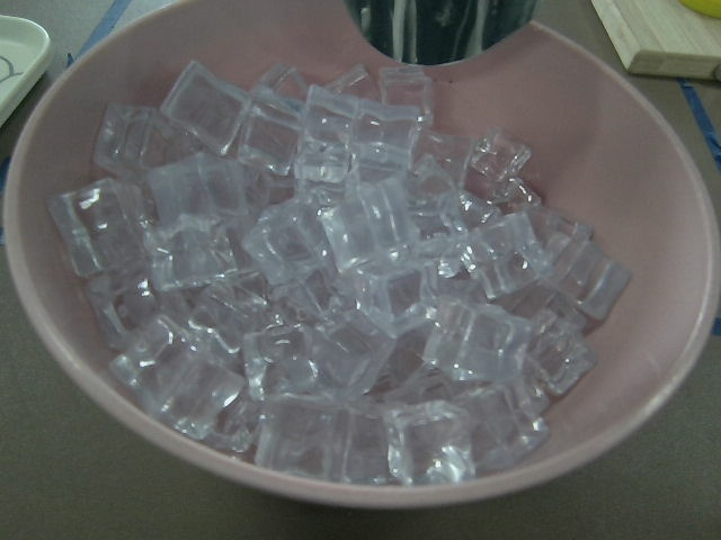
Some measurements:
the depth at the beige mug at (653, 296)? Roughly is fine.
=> The camera can't see the beige mug from here.
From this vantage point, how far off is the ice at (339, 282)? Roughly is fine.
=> 174 mm
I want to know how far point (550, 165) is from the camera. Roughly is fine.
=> 216 mm
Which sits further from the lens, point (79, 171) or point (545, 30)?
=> point (545, 30)
